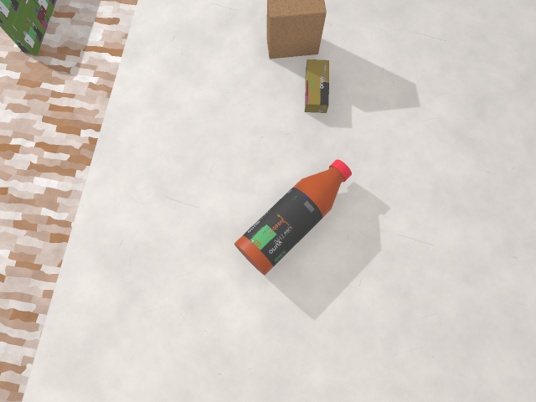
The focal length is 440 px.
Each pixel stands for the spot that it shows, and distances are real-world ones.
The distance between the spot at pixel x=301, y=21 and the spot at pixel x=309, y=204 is 25.6 centimeters.
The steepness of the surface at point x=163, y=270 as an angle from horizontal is 0°.
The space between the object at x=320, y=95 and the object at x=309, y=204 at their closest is 8.6 centimeters.
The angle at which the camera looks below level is 74°.
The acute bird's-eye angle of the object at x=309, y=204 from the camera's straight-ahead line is 44°.
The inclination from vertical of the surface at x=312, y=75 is 90°.
